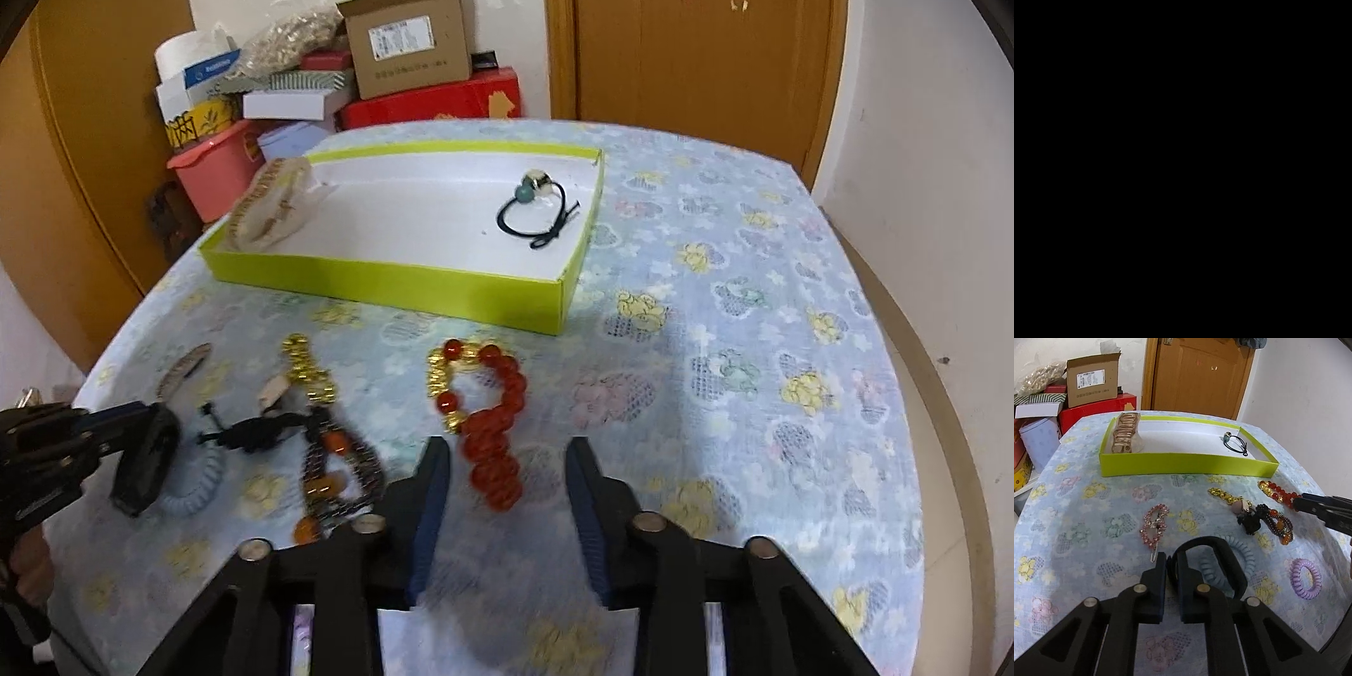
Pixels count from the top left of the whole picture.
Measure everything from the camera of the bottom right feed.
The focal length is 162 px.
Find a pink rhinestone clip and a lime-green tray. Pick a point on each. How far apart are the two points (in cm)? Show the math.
Pink rhinestone clip: at (1153, 526), depth ≈ 15.3 cm
Lime-green tray: at (1189, 464), depth ≈ 20.1 cm
Offset across the image ≈ 8.6 cm
Depth offset = 20.1 − 15.3 = 4.8 cm
Distance = √(offset across the image² + depth offset²) = √(8.6² + 4.8²) = 9.8 cm
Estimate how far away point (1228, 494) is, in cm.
19.4
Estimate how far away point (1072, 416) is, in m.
0.538
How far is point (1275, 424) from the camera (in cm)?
96.1
